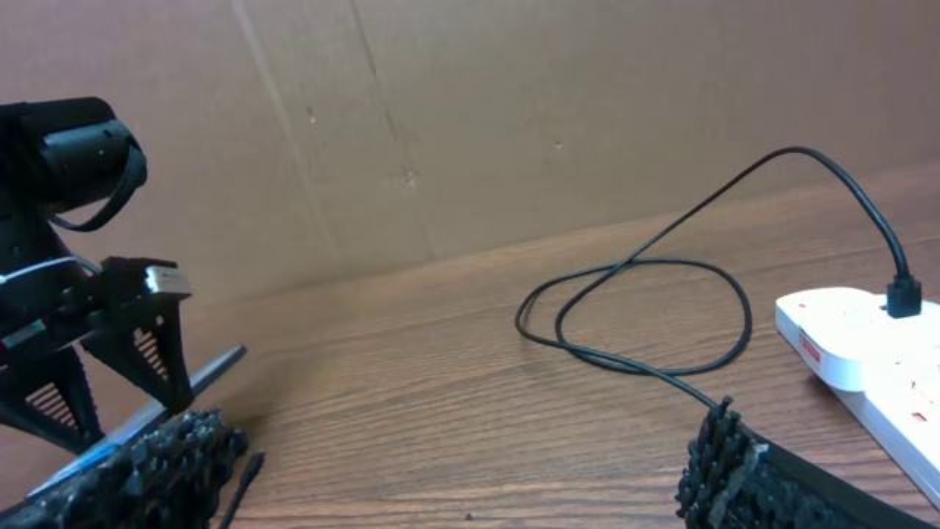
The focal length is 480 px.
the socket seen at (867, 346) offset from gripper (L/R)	Right by 8.5 in.
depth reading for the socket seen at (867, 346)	10.0 in.
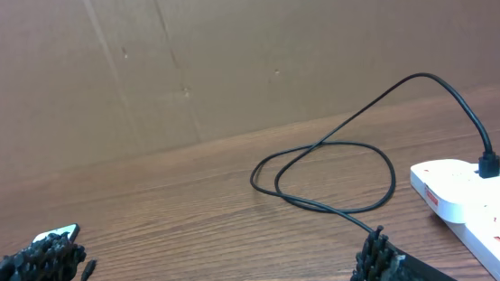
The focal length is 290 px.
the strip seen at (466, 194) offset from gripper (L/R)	Right by 8.5 in.
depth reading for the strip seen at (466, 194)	10.1 in.
